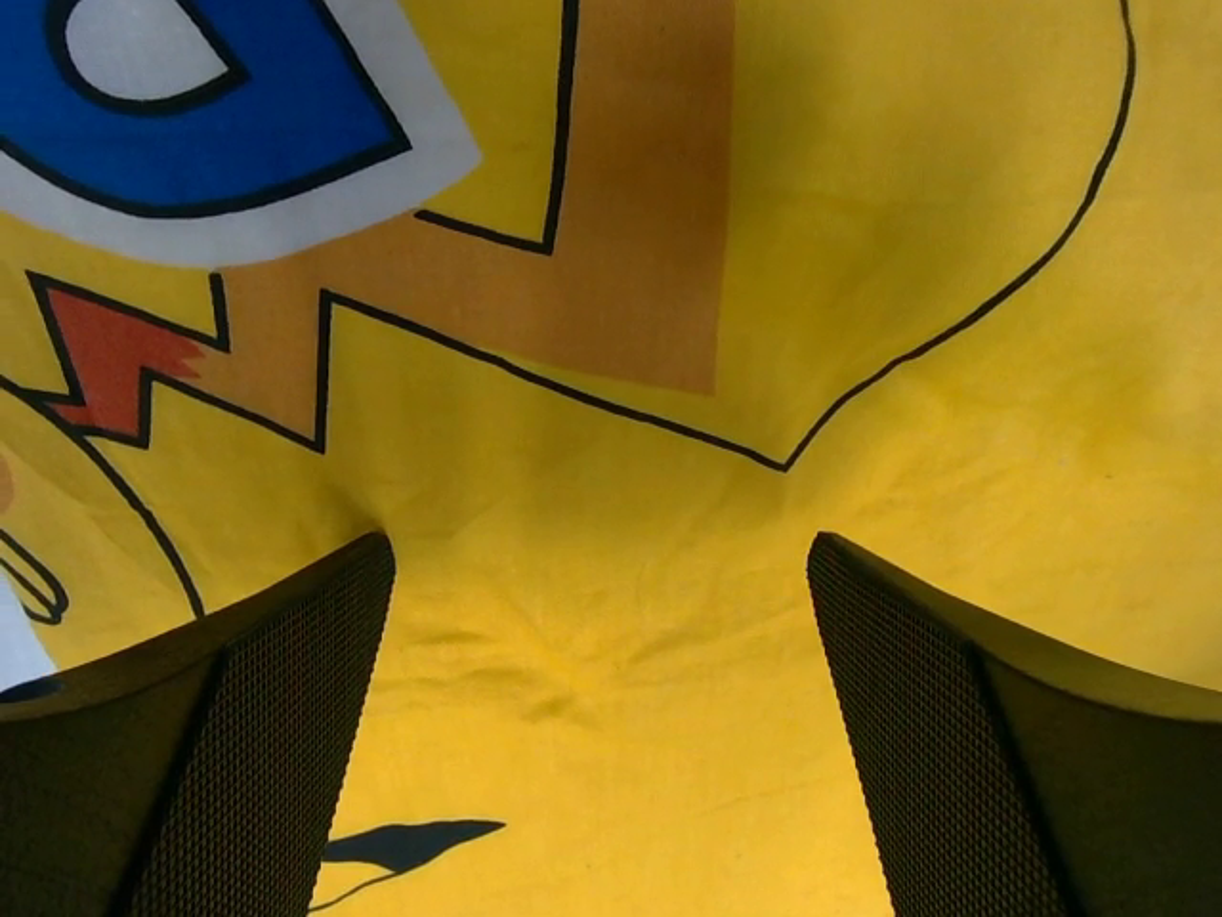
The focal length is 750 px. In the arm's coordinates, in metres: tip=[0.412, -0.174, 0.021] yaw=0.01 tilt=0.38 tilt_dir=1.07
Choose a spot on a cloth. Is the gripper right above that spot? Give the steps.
Cloth: pixel (600, 300)
Going straight down, the gripper lands at: (594, 547)
Offset right in the image ≈ 0.001 m
Offset up in the image ≈ 0.052 m
Image right, in the arm's axes = (cos(yaw), sin(yaw)) = (cos(0.01), sin(0.01)) = (1.000, 0.010)
Image up, in the arm's axes = (-sin(yaw), cos(yaw)) = (-0.010, 1.000)
Move = offset right × image right + offset up × image up = 0.001 × (1.000, 0.010) + 0.052 × (-0.010, 1.000) = (0.000, 0.052) m
Target = tip + move = (0.412, -0.174) + (0.000, 0.052) = (0.412, -0.122) m
Length of the move = √(0.000² + 0.052²) = 0.052 m
Lined up (within 0.02 m)? 0.052 ≥ 0.02, so no
